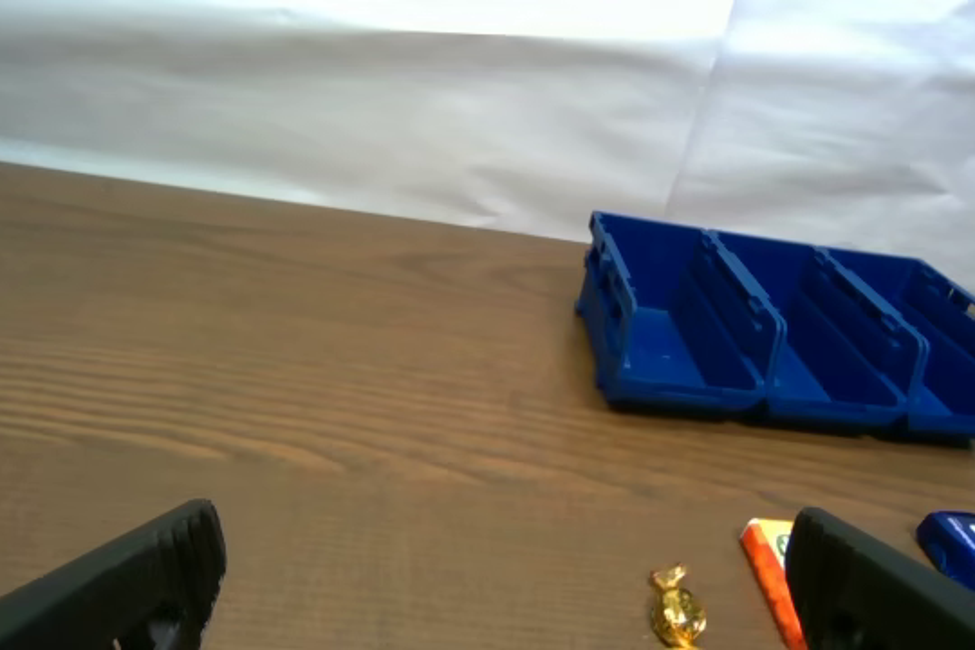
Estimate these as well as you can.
Compute the offset of the gold candy from the fingertips (where they meet when closed) in the camera frame, x right, y forward, z up, in inches. Answer: (3.3, 6.6, -3.7)
